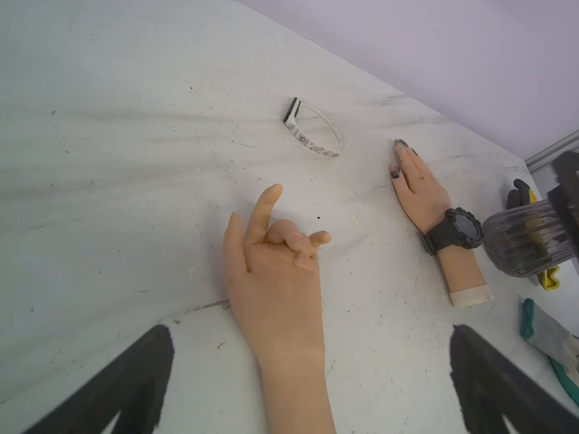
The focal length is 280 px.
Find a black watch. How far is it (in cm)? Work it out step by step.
Location: (458, 230)
Edge pixels: (426, 234), (481, 225)
Apparent size = √((481 - 426)² + (234 - 225)²) = 56 px
Actual size ≈ 7.2 cm
Depth = focal length · actual size / apparent size = 280 · 7.2 / 56 = 36.0 cm
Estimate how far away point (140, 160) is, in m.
0.265
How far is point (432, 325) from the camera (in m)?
0.339
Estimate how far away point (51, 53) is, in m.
0.272
